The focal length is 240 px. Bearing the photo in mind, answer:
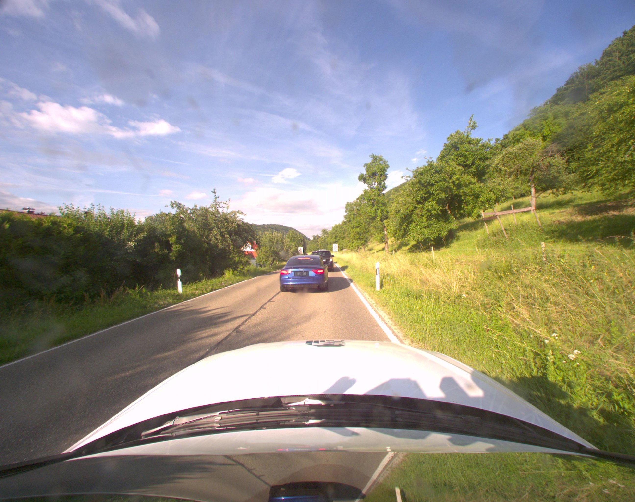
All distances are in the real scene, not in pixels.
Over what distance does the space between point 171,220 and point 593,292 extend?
1609cm

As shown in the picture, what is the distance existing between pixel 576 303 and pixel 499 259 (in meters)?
2.84

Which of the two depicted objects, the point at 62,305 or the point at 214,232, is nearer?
the point at 62,305

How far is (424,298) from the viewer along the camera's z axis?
6.41 meters

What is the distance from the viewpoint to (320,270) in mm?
8318

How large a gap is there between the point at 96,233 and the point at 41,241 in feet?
6.46

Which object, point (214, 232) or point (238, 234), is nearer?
point (214, 232)

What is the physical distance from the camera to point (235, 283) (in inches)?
490

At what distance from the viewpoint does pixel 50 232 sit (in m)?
8.50

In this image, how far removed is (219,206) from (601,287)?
20582 millimetres

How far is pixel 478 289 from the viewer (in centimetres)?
563

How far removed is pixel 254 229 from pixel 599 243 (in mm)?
21535

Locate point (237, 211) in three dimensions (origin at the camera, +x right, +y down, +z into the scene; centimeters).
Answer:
(-801, -355, 2260)

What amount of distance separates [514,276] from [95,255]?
14.3 meters

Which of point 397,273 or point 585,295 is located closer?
point 585,295

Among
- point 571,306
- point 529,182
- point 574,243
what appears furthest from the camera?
point 529,182

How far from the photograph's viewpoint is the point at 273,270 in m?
22.1

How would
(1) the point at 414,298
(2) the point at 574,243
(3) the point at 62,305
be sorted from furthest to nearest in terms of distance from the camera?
(2) the point at 574,243
(3) the point at 62,305
(1) the point at 414,298

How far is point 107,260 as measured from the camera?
10204 millimetres

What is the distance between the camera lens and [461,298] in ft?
16.7

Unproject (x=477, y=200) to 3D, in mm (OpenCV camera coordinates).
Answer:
(12359, -3819, 18853)

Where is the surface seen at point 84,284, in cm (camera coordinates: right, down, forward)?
(-890, 129, 889)

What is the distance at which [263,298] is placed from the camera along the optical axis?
794 centimetres
